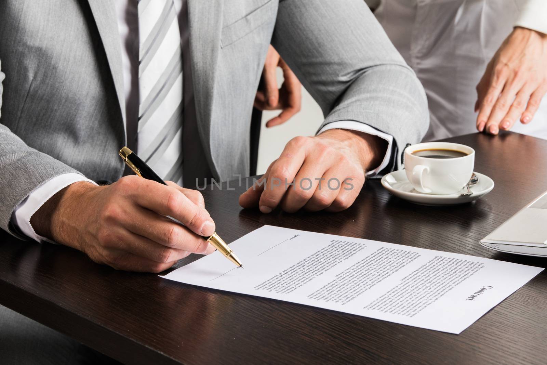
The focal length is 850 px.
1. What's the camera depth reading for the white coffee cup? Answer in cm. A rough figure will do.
95 centimeters
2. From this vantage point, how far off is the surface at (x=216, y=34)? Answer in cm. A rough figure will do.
117 centimeters
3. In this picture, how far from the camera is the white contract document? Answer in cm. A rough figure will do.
78 centimeters
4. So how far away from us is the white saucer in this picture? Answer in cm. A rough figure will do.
95 centimeters
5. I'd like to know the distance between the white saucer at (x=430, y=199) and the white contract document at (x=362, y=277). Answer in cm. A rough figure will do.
21 centimeters
